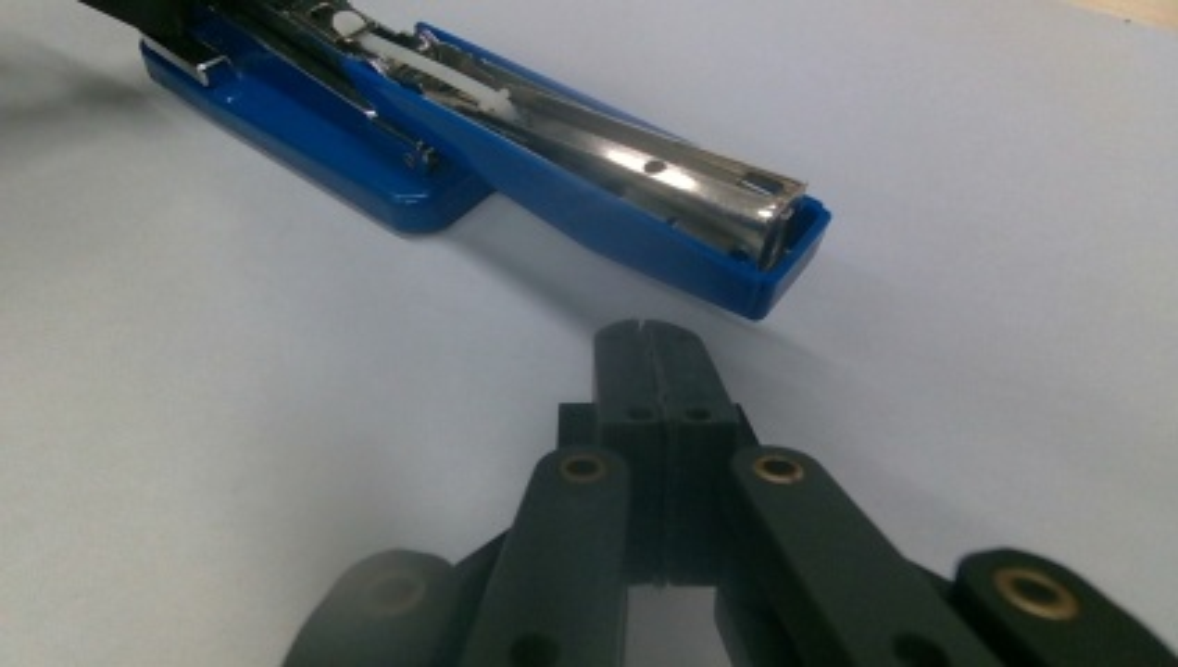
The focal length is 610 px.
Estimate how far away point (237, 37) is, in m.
0.170
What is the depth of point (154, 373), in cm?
13.0
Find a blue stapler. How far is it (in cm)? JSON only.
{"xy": [407, 118], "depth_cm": 14.2}
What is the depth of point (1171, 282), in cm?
14.6
